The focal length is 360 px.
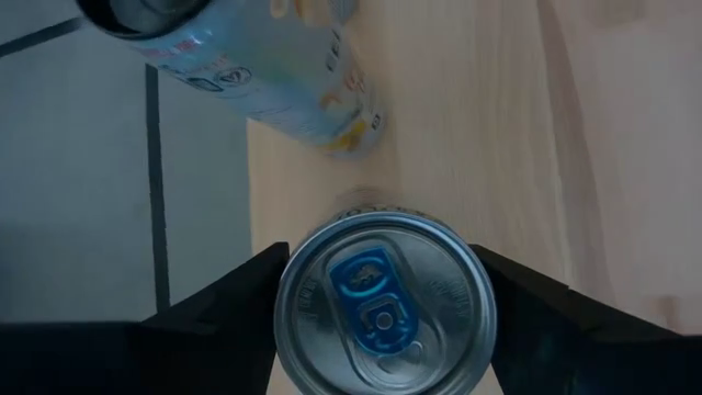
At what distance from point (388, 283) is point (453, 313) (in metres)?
0.017

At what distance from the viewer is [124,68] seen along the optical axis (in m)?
1.642

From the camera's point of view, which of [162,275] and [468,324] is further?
[162,275]

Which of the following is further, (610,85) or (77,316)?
(77,316)

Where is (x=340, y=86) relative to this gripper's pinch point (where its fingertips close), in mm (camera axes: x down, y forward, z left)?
(-67, 39, 16)

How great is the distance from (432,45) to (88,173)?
1.929m

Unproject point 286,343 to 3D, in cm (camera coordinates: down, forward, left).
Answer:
(3.4, 8.4, 1.6)

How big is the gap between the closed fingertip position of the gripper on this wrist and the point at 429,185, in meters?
0.114

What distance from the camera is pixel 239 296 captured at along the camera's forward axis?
6.9cm

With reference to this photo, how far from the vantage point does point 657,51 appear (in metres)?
0.310

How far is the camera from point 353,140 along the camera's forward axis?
19.9cm

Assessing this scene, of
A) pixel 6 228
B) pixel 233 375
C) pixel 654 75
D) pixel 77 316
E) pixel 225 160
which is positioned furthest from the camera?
pixel 6 228

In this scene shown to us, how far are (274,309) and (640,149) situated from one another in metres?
0.358

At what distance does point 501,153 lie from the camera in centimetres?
20.4

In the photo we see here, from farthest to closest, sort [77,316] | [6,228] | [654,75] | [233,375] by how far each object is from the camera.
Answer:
[6,228]
[77,316]
[654,75]
[233,375]

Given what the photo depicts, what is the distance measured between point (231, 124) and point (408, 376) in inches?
58.39

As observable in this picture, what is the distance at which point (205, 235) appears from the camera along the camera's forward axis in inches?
56.24

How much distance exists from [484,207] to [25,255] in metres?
2.282

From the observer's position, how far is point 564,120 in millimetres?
328

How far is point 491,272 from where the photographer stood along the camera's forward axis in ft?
0.288

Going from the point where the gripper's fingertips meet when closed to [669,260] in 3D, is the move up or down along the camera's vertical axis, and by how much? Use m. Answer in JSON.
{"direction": "down", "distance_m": 0.031}

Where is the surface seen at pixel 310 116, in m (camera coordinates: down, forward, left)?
(-0.036, 0.151, 0.018)

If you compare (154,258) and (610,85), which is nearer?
(610,85)

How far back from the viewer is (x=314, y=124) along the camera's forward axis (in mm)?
159

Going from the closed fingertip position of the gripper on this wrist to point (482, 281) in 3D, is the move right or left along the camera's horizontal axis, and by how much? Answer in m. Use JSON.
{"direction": "right", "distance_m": 0.020}

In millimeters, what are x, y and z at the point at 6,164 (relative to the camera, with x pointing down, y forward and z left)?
(-193, 1816, 1794)

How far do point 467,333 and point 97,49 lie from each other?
86.64 inches
